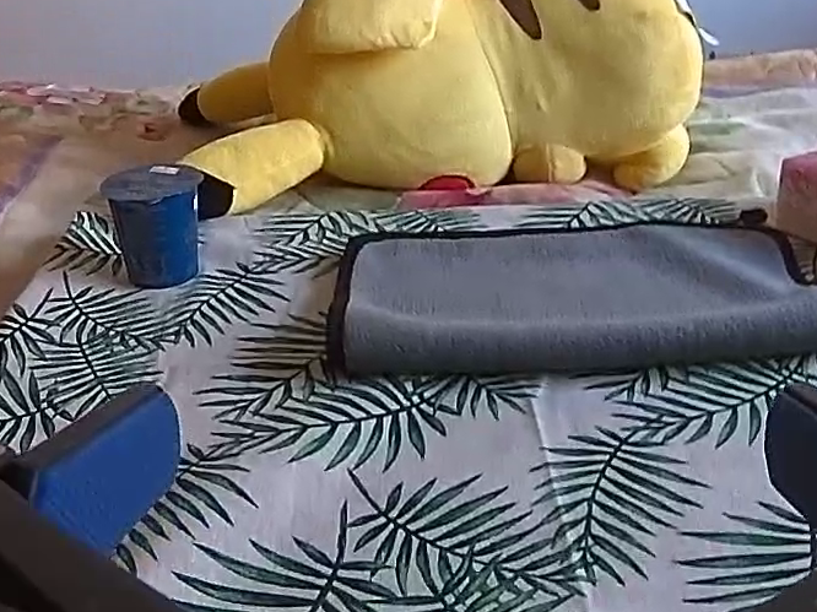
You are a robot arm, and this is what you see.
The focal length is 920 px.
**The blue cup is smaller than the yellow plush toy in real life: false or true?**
true

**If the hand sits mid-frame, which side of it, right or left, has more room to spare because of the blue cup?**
right

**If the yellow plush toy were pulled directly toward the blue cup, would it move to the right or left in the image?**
left

